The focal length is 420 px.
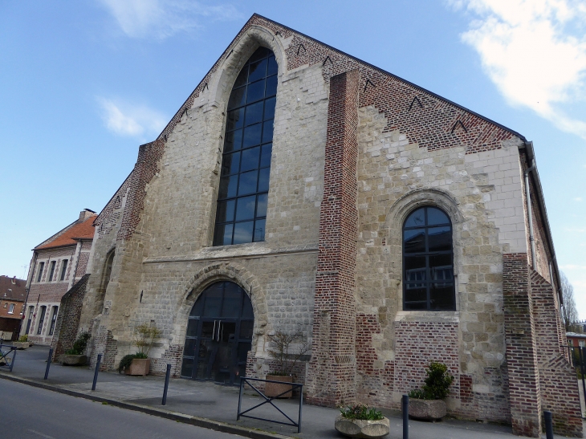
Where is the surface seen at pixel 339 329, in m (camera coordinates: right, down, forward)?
(1.09, 2.59, 9.90)

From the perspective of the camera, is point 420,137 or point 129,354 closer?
point 420,137

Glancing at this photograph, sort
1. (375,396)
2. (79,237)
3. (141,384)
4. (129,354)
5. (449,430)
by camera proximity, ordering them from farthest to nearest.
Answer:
(79,237) > (129,354) > (141,384) > (375,396) > (449,430)

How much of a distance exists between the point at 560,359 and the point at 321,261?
5.41 metres

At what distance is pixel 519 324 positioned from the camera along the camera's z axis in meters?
8.41

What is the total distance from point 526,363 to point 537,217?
658 centimetres

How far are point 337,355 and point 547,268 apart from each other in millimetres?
11583

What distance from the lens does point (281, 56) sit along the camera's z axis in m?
15.1

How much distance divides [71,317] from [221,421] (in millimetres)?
12873

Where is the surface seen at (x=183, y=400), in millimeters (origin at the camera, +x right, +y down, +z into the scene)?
(-2465, 4063, 9445)

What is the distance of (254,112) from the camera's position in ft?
52.1

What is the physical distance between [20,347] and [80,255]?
6.08 metres

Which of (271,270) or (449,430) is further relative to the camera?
(271,270)

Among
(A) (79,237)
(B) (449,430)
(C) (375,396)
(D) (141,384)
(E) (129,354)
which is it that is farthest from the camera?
(A) (79,237)

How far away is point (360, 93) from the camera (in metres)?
12.7

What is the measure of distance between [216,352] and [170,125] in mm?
9748

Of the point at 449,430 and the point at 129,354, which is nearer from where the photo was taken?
the point at 449,430

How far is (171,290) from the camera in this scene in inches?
579

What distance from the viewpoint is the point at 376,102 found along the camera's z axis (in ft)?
40.3

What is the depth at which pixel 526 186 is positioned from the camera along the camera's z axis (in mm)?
10477

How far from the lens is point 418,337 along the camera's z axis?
9820 millimetres

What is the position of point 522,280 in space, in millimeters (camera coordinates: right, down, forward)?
(4779, 1268, 8727)

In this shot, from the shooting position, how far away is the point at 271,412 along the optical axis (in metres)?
8.34
